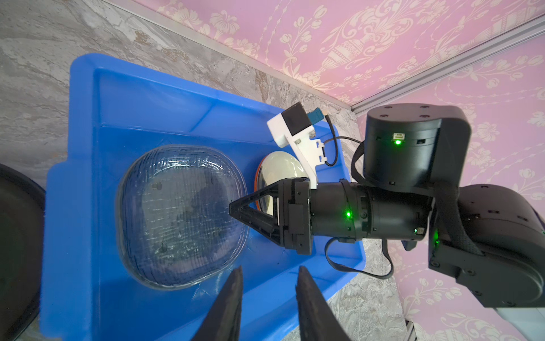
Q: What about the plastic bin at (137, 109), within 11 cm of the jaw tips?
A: no
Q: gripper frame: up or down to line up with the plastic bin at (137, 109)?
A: up
